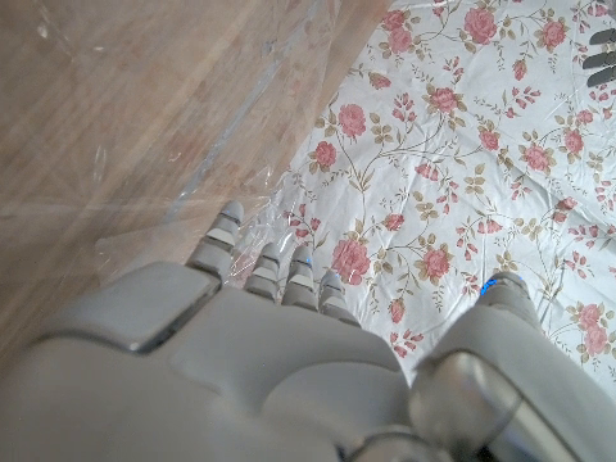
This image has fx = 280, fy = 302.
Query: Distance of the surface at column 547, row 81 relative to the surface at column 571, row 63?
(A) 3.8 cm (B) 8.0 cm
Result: B
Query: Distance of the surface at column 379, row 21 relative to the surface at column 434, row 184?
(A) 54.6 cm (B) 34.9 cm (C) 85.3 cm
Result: B
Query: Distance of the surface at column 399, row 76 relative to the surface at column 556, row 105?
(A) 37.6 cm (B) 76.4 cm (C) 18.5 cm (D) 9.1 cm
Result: A
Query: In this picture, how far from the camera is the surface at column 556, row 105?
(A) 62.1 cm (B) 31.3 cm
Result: A
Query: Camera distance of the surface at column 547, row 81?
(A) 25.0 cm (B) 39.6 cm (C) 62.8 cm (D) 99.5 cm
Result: C
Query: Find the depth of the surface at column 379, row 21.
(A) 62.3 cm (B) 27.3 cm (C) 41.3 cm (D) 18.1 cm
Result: A
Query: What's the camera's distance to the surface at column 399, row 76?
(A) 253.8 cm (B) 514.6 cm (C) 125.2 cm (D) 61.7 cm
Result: D
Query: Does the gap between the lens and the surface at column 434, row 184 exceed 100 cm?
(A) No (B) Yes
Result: A
